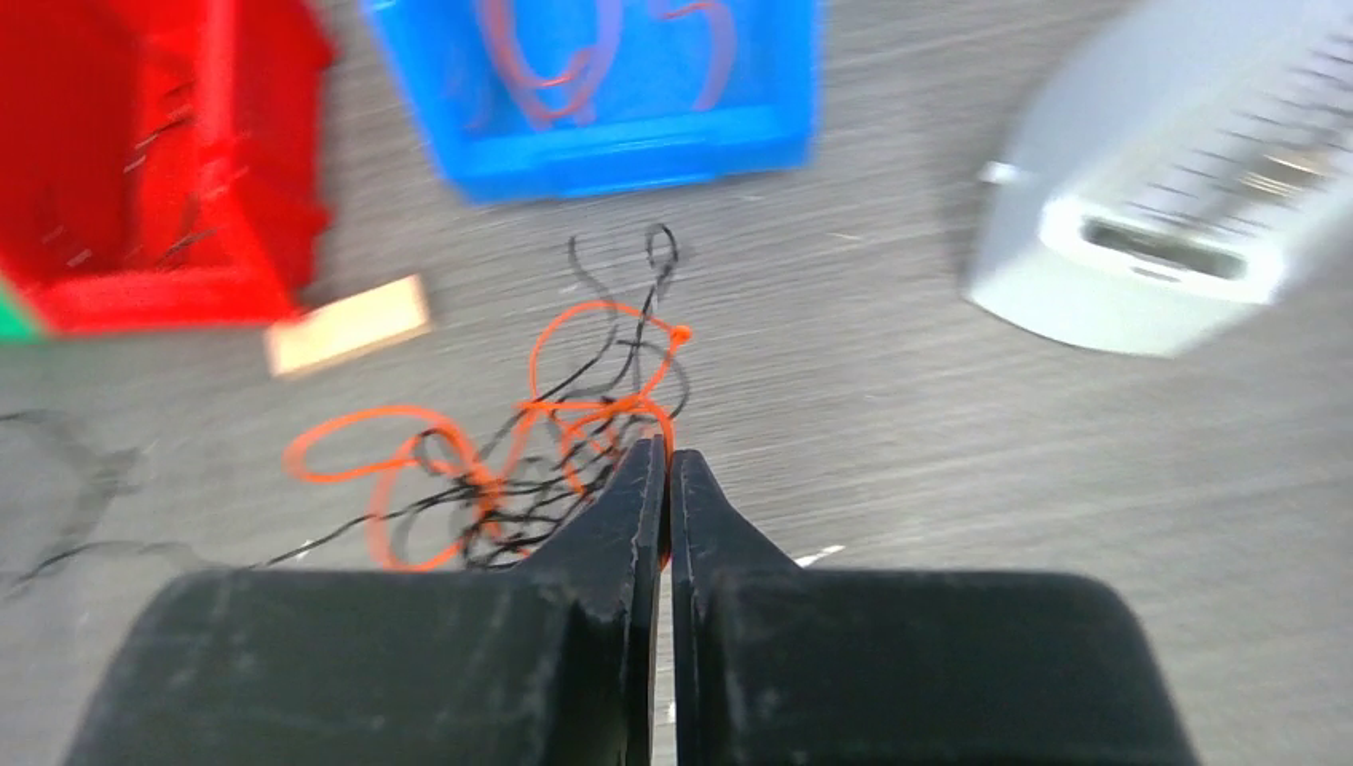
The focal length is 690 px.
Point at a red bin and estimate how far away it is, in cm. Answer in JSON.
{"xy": [166, 219], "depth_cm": 34.8}
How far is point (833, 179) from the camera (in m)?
0.321
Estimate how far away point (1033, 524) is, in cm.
29.3
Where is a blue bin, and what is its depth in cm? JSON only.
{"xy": [650, 139], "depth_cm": 27.2}
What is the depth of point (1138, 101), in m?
0.210
